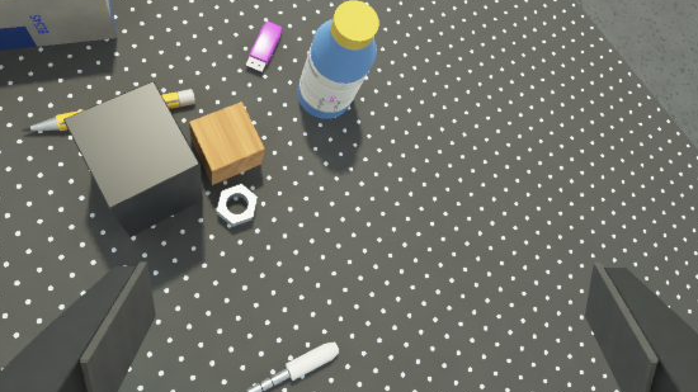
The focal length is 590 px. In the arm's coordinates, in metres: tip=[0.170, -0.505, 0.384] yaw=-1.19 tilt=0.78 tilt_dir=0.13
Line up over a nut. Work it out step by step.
Nut: pixel (243, 194)
Where the gripper would land if it went straight down: (258, 330)
Error right in the image ≈ -0.019 m
Error up in the image ≈ 0.095 m
Image right, in the arm's axes = (cos(yaw), sin(yaw)) = (cos(-1.19), sin(-1.19)) = (0.372, -0.928)
Image up, in the arm's axes = (-sin(yaw), cos(yaw)) = (0.928, 0.372)
Move = error right * image right + error up * image up = -0.019 * (0.372, -0.928) + 0.095 * (0.928, 0.372) = (0.081, 0.053) m
Target = tip + move = (0.170, -0.505) + (0.081, 0.053) = (0.251, -0.452) m
Length of the move = sqrt(0.081^2 + 0.053^2) = 0.097 m
Lined up before the move (within 0.02 m)? 0.097 >= 0.02, so no
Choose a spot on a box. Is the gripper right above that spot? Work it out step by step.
Box: pixel (138, 157)
Where the gripper would land if it went straight down: (258, 330)
Error right in the image ≈ -0.083 m
Error up in the image ≈ 0.092 m
Image right, in the arm's axes = (cos(yaw), sin(yaw)) = (cos(-1.19), sin(-1.19)) = (0.372, -0.928)
Image up, in the arm's axes = (-sin(yaw), cos(yaw)) = (0.928, 0.372)
Move = error right * image right + error up * image up = -0.083 * (0.372, -0.928) + 0.092 * (0.928, 0.372) = (0.055, 0.111) m
Target = tip + move = (0.170, -0.505) + (0.055, 0.111) = (0.225, -0.394) m
Length of the move = sqrt(0.055^2 + 0.111^2) = 0.124 m
Lined up (within 0.02 m)? 0.124 >= 0.02, so no
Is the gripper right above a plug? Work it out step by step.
Plug: pixel (299, 367)
Where the gripper would land if it went straight down: (258, 330)
Error right in the image ≈ 0.028 m
Error up in the image ≈ -0.024 m
Image right, in the arm's axes = (cos(yaw), sin(yaw)) = (cos(-1.19), sin(-1.19)) = (0.372, -0.928)
Image up, in the arm's axes = (-sin(yaw), cos(yaw)) = (0.928, 0.372)
Move = error right * image right + error up * image up = 0.028 * (0.372, -0.928) + (-0.024) * (0.928, 0.372) = (-0.012, -0.035) m
Target = tip + move = (0.170, -0.505) + (-0.012, -0.035) = (0.158, -0.540) m
Length of the move = sqrt((-0.012)^2 + (-0.035)^2) = 0.037 m
Lined up (within 0.02 m)? 0.037 >= 0.02, so no
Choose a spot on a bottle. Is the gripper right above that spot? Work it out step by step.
Bottle: pixel (339, 60)
Where the gripper would land if it went straight down: (258, 330)
Error right in the image ≈ 0.036 m
Error up in the image ≈ 0.171 m
Image right, in the arm's axes = (cos(yaw), sin(yaw)) = (cos(-1.19), sin(-1.19)) = (0.372, -0.928)
Image up, in the arm's axes = (-sin(yaw), cos(yaw)) = (0.928, 0.372)
Move = error right * image right + error up * image up = 0.036 * (0.372, -0.928) + 0.171 * (0.928, 0.372) = (0.172, 0.030) m
Target = tip + move = (0.170, -0.505) + (0.172, 0.030) = (0.342, -0.475) m
Length of the move = sqrt(0.172^2 + 0.030^2) = 0.175 m
Lined up (within 0.02 m)? 0.175 >= 0.02, so no
